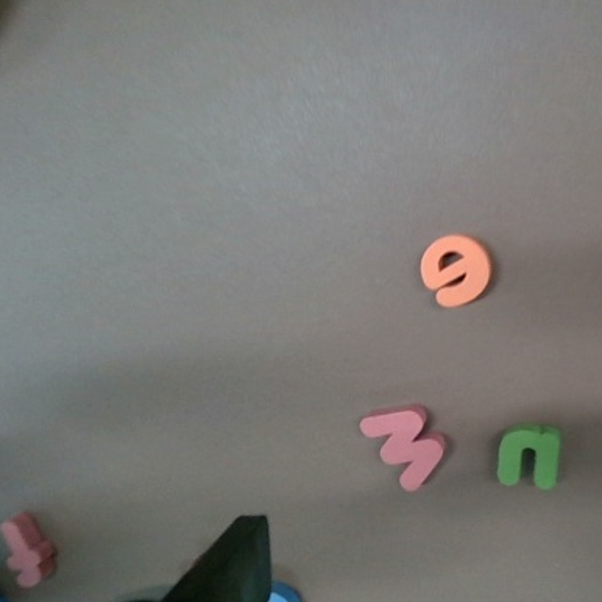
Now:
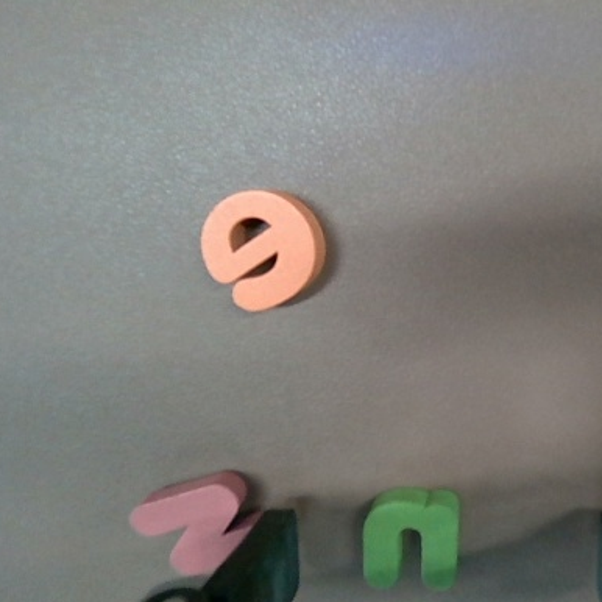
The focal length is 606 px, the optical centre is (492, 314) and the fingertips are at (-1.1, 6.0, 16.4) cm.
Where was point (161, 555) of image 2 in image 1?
[373, 452]
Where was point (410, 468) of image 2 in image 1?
[531, 410]
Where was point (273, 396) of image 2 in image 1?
[450, 359]
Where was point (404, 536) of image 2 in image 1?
[524, 452]
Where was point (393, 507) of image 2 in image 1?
[519, 434]
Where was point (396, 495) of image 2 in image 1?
[521, 426]
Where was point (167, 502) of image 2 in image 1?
[381, 418]
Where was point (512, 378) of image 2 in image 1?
[599, 358]
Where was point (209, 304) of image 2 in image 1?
[418, 300]
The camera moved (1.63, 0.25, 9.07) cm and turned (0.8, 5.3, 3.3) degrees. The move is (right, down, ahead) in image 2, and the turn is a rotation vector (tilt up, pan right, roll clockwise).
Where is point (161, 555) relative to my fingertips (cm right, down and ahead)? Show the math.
In image 1: (373, 452)
Lens distortion: small
With the camera's turn undone = (373, 452) rotated by (-0.8, -5.3, -3.3) degrees = (322, 473)
Parallax in x = 322 - 161 = 161 px
Pixels from centre = 322 - 492 = -170 px
Depth = (focal length * move right - pixels from centre * move ahead) / parallax = (606 * 1.63 - (-170) * 9.07) / 161 = (987.78 - (-1541.9)) / 161 = 2529.68 / 161 = 15.7 cm
Right of the camera = (x - centre x) * depth / focal length = (161 - 492) * 15.7 / 606 = -8.6 cm
Down from the camera = (y - centre y) * depth / focal length = (555 - 314) * 15.7 / 606 = 6.2 cm
Offset = (right, down, depth) - fingertips = (-8.6, 6.2, 15.7) - (-1.1, 6.0, 16.4) = (-7.5, 0.2, -0.7) cm
Between the fingers? no
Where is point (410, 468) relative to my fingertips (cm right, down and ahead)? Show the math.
In image 1: (531, 410)
Lens distortion: small
With the camera's turn undone = (531, 410) rotated by (-0.8, -5.3, -3.3) degrees = (481, 418)
Parallax in x = 481 - 410 = 71 px
Pixels from centre = 481 - 492 = -11 px
Depth = (focal length * move right - pixels from centre * move ahead) / parallax = (606 * 1.63 - (-11) * 9.07) / 71 = (987.78 - (-99.77)) / 71 = 1087.55 / 71 = 15.3 cm
Right of the camera = (x - centre x) * depth / focal length = (410 - 492) * 15.3 / 606 = -2.1 cm
Down from the camera = (y - centre y) * depth / focal length = (468 - 314) * 15.3 / 606 = 3.9 cm
Offset = (right, down, depth) - fingertips = (-2.1, 3.9, 15.3) - (-1.1, 6.0, 16.4) = (-1.0, -2.1, -1.1) cm
Between the fingers? no
